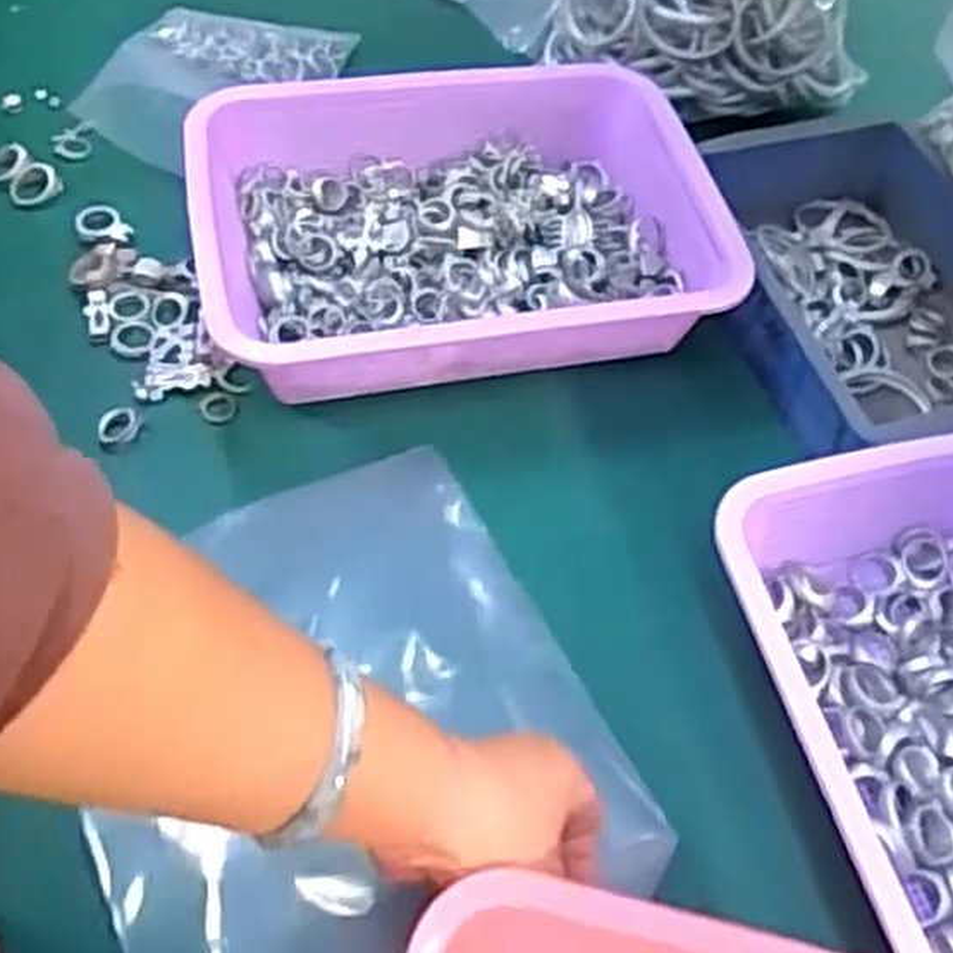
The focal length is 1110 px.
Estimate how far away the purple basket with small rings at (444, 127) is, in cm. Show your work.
Edges: (192, 260), (719, 188)
Physical span ~ 32.3 cm
Span in the image = sqrt((719 - 192)**2 + (260 - 188)**2) = 532 px
Depth = focal length * physical span / span in the image = 1110 * 32.3 / 532 = 67.4 cm
